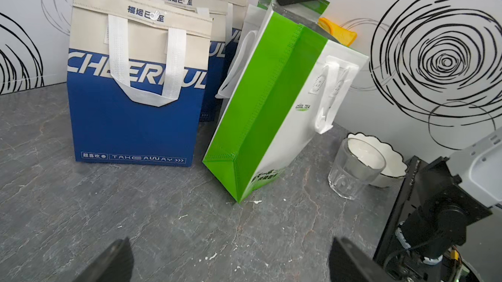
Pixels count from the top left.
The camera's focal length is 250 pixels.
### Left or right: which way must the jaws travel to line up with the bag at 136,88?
left

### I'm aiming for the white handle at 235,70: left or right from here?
right

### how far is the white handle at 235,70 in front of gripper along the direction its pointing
approximately 332 mm

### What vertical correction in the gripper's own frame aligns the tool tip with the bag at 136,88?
down by 55 mm

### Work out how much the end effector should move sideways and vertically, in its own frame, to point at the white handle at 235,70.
right by 10 mm, then down by 47 mm

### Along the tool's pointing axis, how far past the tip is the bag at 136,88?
approximately 276 mm

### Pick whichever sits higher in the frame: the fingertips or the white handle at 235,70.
the white handle at 235,70

